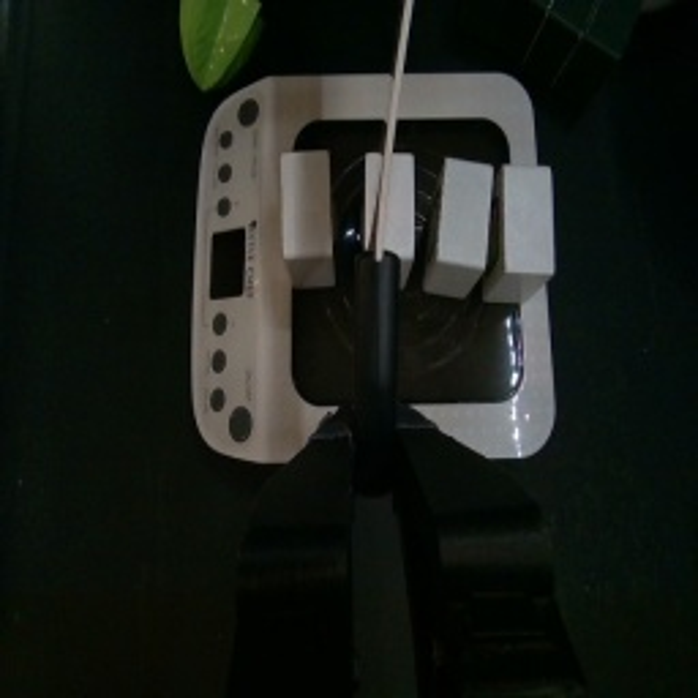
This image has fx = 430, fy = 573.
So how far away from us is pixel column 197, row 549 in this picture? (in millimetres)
230 mm

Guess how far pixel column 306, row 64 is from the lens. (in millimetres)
269 mm

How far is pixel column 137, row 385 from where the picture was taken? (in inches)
9.6 in

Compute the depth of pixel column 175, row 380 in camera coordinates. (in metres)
0.244 m

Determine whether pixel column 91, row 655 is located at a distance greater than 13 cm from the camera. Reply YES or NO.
YES

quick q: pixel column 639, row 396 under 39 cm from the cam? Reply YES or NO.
YES

